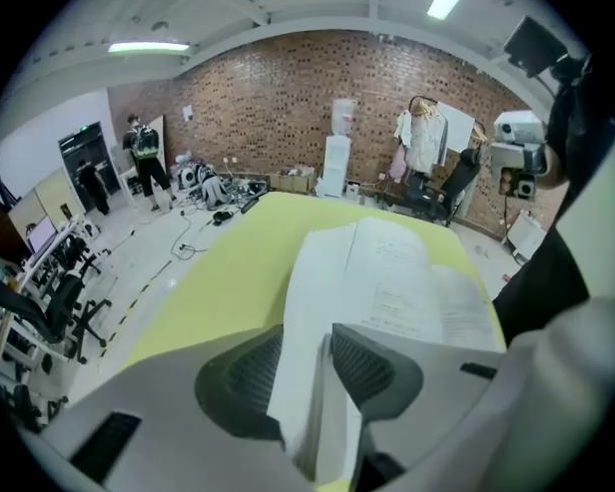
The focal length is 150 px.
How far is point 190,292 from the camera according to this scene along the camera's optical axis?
218 millimetres

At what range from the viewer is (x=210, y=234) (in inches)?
59.94

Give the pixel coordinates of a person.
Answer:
(142, 153)

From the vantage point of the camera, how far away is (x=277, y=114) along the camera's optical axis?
1945mm

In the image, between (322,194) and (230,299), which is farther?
(322,194)

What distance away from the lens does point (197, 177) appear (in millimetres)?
2701

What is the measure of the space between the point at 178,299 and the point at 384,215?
0.51m

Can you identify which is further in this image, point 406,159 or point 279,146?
point 279,146

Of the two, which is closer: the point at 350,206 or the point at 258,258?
the point at 258,258

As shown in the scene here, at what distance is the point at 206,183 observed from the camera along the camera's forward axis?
1.74 metres

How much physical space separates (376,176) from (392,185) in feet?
0.97

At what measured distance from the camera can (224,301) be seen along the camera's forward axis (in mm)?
214

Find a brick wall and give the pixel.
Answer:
(286, 103)

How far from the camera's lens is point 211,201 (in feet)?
6.08

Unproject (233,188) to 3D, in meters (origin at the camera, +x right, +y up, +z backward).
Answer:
(-1.197, 0.942, -2.222)

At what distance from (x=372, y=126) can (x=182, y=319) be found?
2613 millimetres

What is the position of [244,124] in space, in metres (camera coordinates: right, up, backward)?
(-1.110, 2.156, -2.146)

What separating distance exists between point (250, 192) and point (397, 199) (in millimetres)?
2201

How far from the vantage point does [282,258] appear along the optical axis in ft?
0.92
